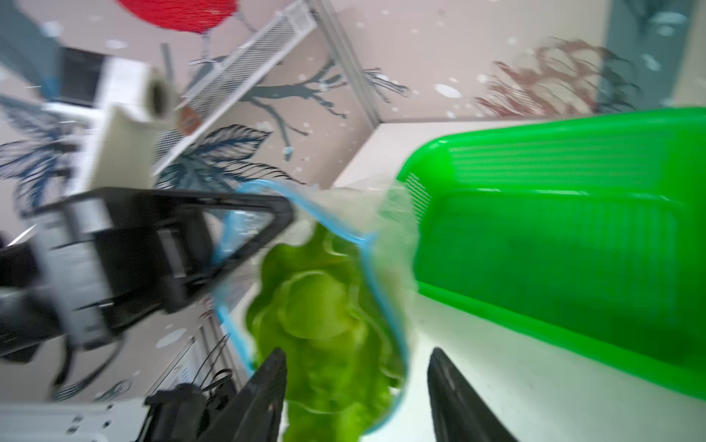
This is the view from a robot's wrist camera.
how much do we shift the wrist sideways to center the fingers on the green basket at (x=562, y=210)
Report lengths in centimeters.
29.5 right

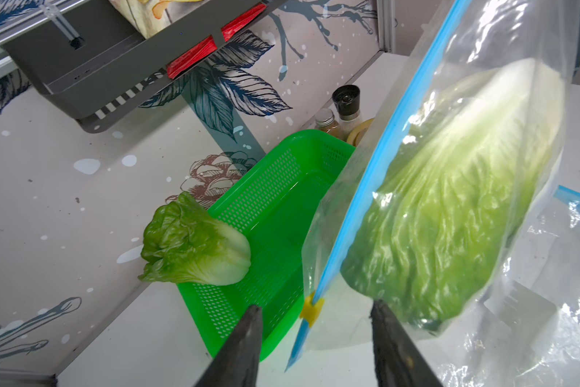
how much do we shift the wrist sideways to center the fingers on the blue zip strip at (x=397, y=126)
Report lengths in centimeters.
3.8 right

